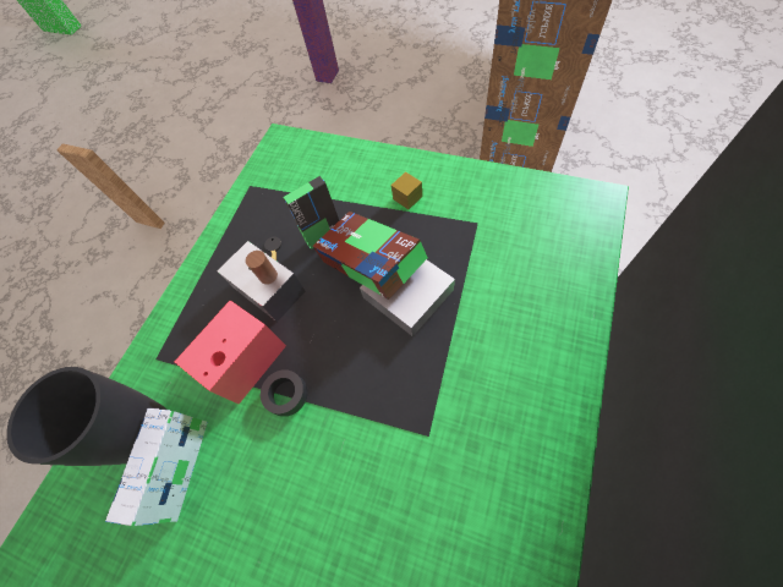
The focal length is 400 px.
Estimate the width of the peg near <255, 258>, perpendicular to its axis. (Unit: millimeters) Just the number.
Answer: 24
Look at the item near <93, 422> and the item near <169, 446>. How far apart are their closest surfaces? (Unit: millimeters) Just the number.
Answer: 7
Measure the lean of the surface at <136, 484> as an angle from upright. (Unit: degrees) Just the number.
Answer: 90
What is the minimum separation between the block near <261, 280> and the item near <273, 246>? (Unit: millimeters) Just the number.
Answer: 6
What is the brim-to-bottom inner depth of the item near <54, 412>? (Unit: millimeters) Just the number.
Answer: 124
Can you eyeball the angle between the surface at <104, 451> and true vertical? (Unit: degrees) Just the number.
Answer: 3
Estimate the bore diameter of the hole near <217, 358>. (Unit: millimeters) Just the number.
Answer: 17
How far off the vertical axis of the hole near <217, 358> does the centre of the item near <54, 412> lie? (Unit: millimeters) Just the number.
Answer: 134
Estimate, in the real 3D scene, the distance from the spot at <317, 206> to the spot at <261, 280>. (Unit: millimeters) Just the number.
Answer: 119
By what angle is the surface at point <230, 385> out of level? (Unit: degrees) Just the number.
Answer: 90
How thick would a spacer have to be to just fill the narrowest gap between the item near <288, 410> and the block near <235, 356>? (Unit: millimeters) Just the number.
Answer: 17
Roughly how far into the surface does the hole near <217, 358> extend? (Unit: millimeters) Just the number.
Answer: 20
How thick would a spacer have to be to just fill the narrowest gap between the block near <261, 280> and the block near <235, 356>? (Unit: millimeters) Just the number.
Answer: 18
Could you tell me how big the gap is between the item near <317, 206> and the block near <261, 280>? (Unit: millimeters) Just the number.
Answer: 54
